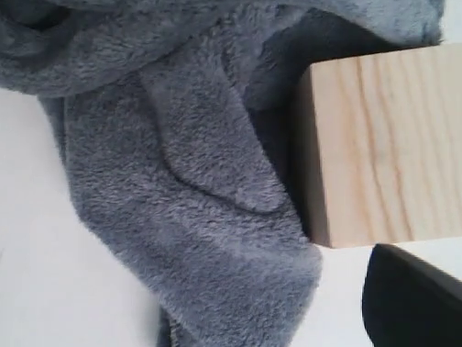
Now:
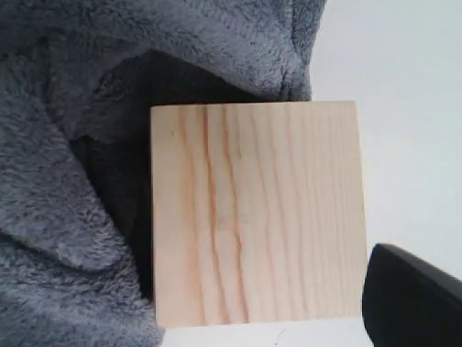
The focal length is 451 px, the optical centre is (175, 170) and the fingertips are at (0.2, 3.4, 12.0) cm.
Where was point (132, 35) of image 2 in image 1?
out of view
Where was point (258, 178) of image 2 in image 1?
[411, 116]
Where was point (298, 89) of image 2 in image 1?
[436, 38]
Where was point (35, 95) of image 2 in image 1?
[218, 65]
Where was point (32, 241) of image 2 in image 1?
[215, 189]
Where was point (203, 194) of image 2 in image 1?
[362, 134]
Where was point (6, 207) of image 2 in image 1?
[198, 160]
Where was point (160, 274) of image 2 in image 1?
[331, 206]
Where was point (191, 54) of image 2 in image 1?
[351, 11]
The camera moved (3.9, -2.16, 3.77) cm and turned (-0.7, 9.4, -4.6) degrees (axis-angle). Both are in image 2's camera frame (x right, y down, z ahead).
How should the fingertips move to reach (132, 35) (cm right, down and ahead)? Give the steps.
Match in image 1: out of view, so can't triangulate
Depth ≈ 15.2 cm
Right of the camera = (x − centre x) × depth / focal length = (132 − 175) × 15.2 / 451 = -1.4 cm
Down from the camera = (y − centre y) × depth / focal length = (35 − 170) × 15.2 / 451 = -4.5 cm
From the fingertips = (right, down, depth) − fingertips = (-1.4, -4.5, 15.2) − (0.2, 3.4, 12.0) = (-1.6, -7.9, 3.2) cm
Between the fingers? no
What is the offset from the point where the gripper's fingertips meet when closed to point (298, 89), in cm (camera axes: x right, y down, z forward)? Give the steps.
Match in image 1: (436, 38)
Lens distortion: small
Without the rotation = (436, 38) rotated by (0.7, -9.4, 4.6) degrees = (355, 59)
Disparity in x = 355 − 298 = 57 px
Pixels from centre = 355 − 175 = 180 px
Depth = (focal length × move right − pixels from centre × move ahead) / disparity = (451 × 3.9 − 180 × 3.77) / 57 = (1758.9 − 678.6) / 57 = 1080.3 / 57 = 19.0 cm
Right of the camera = (x − centre x) × depth / focal length = (298 − 175) × 19.0 / 451 = 5.2 cm
Down from the camera = (y − centre y) × depth / focal length = (89 − 170) × 19.0 / 451 = -3.4 cm
From the fingertips = (right, down, depth) − fingertips = (5.2, -3.4, 19.0) − (0.2, 3.4, 12.0) = (5.0, -6.8, 7.0) cm
Between the fingers? no
